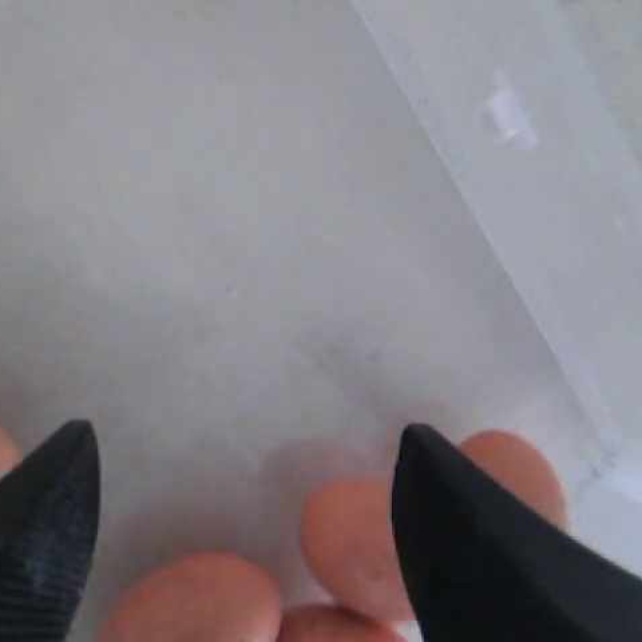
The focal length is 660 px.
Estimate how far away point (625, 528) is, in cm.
29.7
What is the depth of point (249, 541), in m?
0.238
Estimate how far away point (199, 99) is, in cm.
22.3
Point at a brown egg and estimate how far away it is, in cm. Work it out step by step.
Position in the image: (209, 595)
Edges: (122, 597), (280, 597)
Size in pixels = 280 - 122 = 158 px
Real size ~ 4.8 cm
Distance from the camera = focal length * real size / size in pixels = 660 * 4.8 / 158 = 20.1 cm
